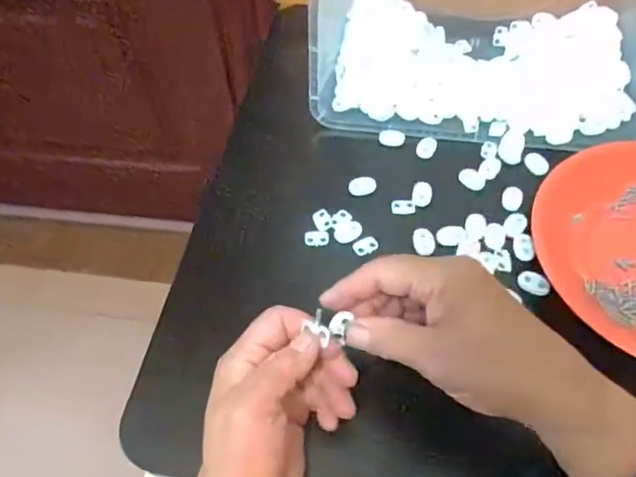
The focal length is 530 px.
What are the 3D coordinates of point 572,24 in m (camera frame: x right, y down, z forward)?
(0.245, -0.206, 0.509)

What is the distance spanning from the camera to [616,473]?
248mm

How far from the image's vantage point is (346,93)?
489 millimetres

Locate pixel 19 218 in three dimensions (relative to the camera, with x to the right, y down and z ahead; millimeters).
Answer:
(-785, -53, 1388)

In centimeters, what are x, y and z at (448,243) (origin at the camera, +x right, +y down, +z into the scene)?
(10.1, 0.4, 40.8)

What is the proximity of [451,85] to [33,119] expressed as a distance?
4.029 feet

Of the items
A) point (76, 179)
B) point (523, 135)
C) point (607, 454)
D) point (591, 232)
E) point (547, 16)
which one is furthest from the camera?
point (76, 179)

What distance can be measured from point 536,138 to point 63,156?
133.7cm

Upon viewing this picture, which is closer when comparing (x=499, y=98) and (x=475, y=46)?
(x=499, y=98)

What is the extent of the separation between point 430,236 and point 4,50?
1.246m

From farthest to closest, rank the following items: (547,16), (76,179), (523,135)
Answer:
(76,179) → (547,16) → (523,135)

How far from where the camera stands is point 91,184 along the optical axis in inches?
60.33

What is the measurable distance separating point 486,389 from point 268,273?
0.194 metres

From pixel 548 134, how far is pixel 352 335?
0.906 feet

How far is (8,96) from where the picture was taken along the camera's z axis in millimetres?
1289

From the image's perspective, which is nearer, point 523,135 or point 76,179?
point 523,135

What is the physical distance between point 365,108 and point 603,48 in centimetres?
23.0

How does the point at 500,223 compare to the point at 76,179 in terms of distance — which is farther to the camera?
the point at 76,179

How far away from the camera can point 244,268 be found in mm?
412

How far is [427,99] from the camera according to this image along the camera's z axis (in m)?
0.485

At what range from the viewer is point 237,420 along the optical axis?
26.3cm

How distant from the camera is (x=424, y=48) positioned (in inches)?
20.34

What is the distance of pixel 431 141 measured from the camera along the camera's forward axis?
0.463 metres
